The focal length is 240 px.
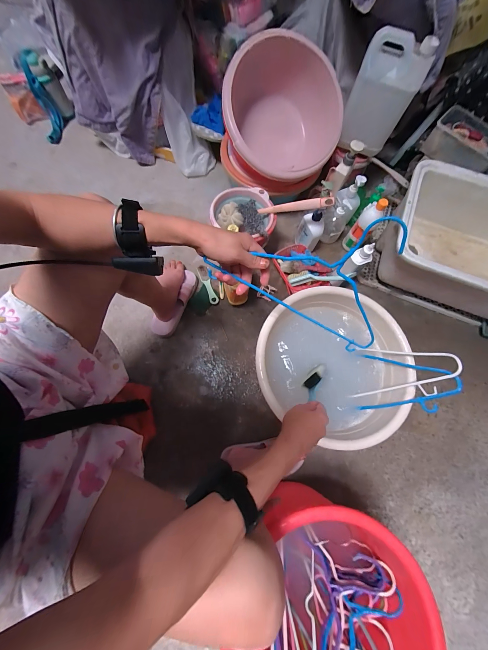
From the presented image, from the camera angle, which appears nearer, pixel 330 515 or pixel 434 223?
pixel 330 515

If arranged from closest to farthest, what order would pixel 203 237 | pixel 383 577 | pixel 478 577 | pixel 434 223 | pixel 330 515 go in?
pixel 203 237 → pixel 330 515 → pixel 383 577 → pixel 478 577 → pixel 434 223

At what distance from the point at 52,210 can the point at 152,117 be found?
77.7 cm

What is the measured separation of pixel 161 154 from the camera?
0.952m

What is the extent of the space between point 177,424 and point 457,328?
3.292 ft

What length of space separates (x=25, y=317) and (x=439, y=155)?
1.280 metres

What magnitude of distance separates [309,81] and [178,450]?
1.208 metres

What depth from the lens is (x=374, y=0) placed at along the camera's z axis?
0.598 metres

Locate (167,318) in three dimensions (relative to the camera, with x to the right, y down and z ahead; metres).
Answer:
(-0.244, -0.020, 0.766)

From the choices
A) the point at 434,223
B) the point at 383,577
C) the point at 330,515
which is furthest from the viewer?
the point at 434,223

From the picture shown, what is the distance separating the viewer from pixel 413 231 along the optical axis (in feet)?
2.859

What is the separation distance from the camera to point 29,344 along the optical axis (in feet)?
1.254

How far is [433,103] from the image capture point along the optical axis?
0.928m

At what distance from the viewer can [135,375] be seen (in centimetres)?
74.9

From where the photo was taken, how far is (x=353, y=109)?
0.717 metres

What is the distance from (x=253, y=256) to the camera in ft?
1.194

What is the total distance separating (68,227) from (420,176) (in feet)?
3.157

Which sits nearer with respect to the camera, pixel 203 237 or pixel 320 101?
pixel 203 237

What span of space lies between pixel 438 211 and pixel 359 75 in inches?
20.20

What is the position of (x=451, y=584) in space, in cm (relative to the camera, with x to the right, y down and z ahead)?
(55.6, 69.6, 64.5)

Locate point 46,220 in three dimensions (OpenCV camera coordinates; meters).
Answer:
(-0.249, -0.132, 0.304)

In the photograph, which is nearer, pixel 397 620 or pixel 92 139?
pixel 397 620

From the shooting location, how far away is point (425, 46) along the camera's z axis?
2.028 ft
